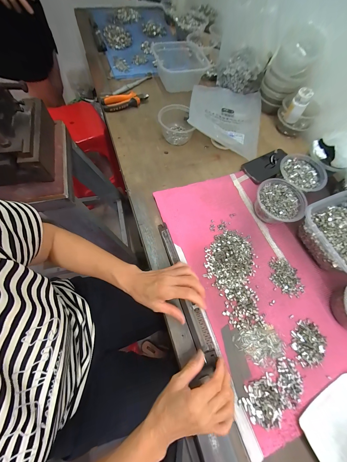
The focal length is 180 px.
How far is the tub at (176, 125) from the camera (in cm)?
53.6
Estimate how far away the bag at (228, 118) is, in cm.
55.6
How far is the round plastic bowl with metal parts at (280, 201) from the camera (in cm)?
44.9
